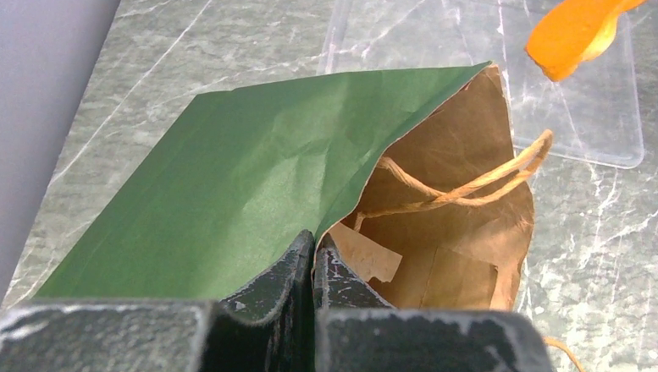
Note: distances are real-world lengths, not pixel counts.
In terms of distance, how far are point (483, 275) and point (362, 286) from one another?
15.5 cm

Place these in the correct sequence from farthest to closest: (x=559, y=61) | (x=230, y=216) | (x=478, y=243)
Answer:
1. (x=559, y=61)
2. (x=478, y=243)
3. (x=230, y=216)

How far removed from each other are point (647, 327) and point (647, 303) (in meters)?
0.025

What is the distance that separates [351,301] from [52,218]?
1.337 feet

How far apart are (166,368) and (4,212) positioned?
0.446 m

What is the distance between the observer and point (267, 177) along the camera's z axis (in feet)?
0.569

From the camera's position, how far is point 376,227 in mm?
210

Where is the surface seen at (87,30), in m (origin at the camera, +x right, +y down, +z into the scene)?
(-0.300, -0.194, 0.455)

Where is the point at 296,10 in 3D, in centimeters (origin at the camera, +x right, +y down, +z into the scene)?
(-4.2, -23.1, 48.4)

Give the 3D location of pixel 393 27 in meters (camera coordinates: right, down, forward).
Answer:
(0.084, -0.208, 0.481)

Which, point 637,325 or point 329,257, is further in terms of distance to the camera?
point 637,325

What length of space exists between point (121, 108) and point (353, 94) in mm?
354

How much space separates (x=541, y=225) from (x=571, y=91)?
19.0 cm

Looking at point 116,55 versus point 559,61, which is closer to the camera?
point 559,61

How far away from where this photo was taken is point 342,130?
163 millimetres

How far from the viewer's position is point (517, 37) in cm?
48.4

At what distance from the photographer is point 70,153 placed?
15.56 inches

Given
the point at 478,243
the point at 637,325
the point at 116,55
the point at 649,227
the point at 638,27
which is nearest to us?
the point at 478,243

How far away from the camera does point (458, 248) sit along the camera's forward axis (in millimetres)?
222

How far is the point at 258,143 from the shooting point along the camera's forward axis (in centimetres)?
18.8

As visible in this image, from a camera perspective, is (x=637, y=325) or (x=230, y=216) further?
(x=637, y=325)

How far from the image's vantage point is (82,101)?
420mm

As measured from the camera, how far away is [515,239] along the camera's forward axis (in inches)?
8.28
